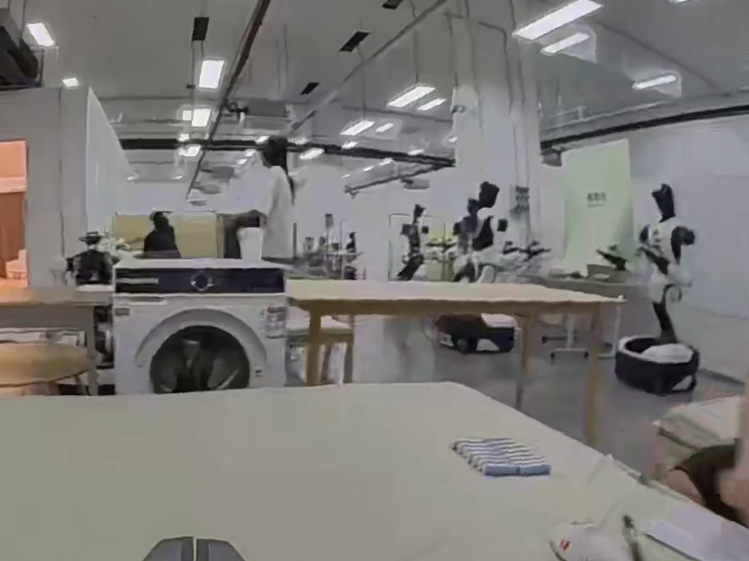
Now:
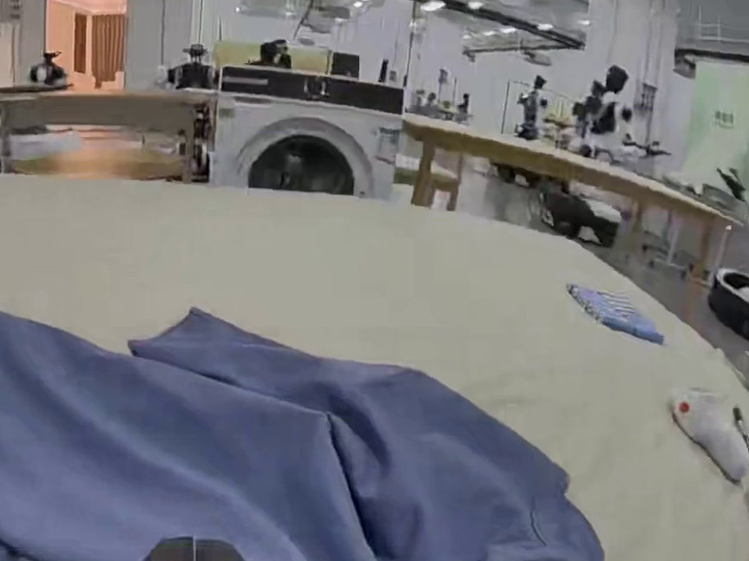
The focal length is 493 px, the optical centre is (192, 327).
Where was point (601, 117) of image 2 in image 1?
[479, 234]
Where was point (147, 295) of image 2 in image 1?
[68, 539]
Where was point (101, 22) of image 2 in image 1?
[3, 199]
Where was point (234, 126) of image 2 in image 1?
[131, 323]
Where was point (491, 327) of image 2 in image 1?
[380, 512]
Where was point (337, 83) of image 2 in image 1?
[223, 271]
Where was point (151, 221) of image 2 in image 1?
[63, 450]
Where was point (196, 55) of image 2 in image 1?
[92, 242]
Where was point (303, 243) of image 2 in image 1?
[203, 456]
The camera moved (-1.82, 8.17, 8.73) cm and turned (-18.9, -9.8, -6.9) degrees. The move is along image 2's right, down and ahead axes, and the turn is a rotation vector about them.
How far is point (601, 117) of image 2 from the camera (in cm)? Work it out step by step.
In image 1: (479, 234)
Lens distortion: too large to triangulate
Estimated depth ~ 288.4 cm
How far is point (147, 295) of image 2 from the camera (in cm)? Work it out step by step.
In image 1: (68, 539)
Lens distortion: too large to triangulate
Estimated depth ~ 52.0 cm
